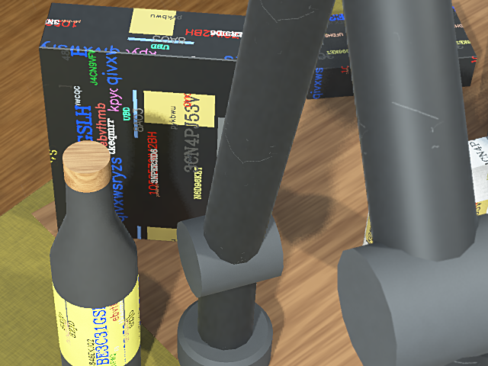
Question: I'm wondering how far the spot at [145, 218] is from the box located at [140, 104].
(A) 0.265 m
(B) 0.127 m
Answer: (B)

Question: The spot at [141, 142] or the spot at [447, 27]: which one is farther away from the camera?
(A) the spot at [141, 142]
(B) the spot at [447, 27]
Answer: (A)

Question: Which sits further from the lens, the bottle located at [94, 268] or the spot at [145, 218]?
(A) the spot at [145, 218]
(B) the bottle located at [94, 268]
Answer: (A)

Question: The box located at [140, 104] is less than 2 m from camera, true?
(A) No
(B) Yes
Answer: (B)

